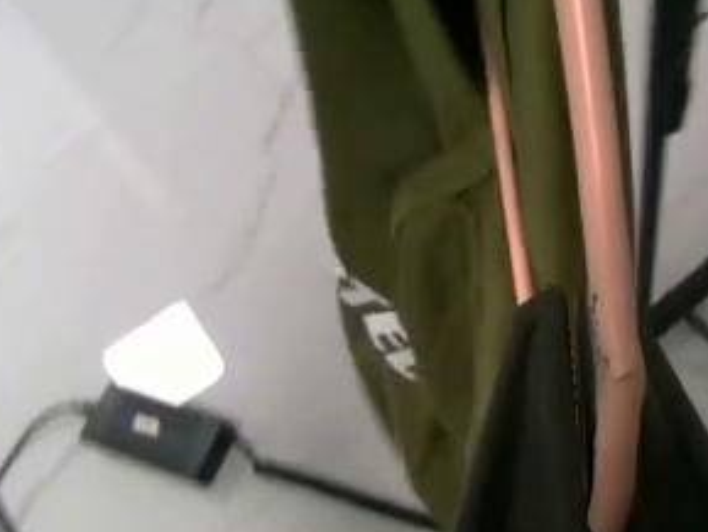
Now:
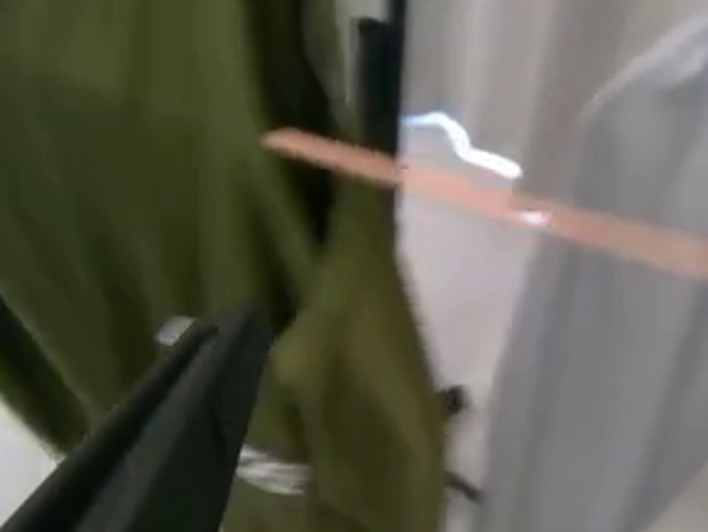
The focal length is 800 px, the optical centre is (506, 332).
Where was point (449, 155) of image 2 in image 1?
out of view
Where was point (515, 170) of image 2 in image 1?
out of view
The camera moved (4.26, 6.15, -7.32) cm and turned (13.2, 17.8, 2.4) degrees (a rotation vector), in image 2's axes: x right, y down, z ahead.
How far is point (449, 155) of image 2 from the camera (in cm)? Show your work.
Same point in image 1: out of view, so can't triangulate
Depth ≈ 173.9 cm
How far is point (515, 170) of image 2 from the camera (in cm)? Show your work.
Same point in image 1: out of view, so can't triangulate
Depth ≈ 165.7 cm
